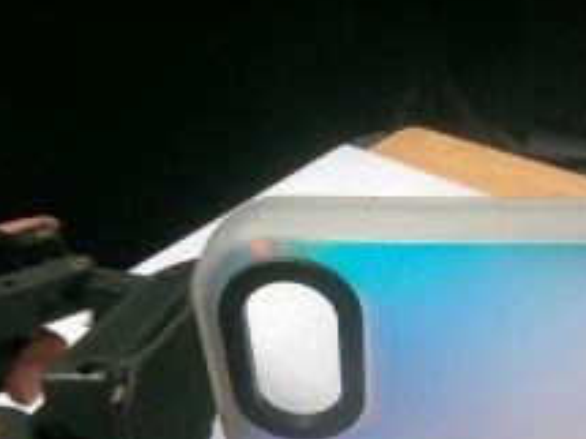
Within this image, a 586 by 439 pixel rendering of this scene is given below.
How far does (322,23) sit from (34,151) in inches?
27.12

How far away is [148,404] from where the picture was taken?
7.3cm

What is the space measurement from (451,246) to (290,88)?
137.6 cm

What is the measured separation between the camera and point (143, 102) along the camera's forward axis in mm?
1185

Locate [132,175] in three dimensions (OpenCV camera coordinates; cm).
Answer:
(-30.4, -8.2, 122.2)

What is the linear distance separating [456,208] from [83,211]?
118.2cm

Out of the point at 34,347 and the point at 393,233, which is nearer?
the point at 393,233

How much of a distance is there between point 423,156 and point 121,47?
709 mm

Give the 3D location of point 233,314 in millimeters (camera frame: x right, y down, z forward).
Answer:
(-7, 12, 72)

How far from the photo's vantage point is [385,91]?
160.8cm

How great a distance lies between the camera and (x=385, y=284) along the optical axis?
0.220 feet

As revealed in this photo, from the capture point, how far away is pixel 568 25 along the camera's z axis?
54.88 inches

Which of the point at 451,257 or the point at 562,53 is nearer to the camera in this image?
the point at 451,257

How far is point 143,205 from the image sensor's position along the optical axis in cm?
126.0

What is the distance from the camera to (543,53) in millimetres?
1500

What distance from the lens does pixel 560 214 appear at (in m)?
0.06

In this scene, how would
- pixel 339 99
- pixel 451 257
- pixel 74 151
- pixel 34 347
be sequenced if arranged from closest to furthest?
pixel 451 257 < pixel 34 347 < pixel 74 151 < pixel 339 99
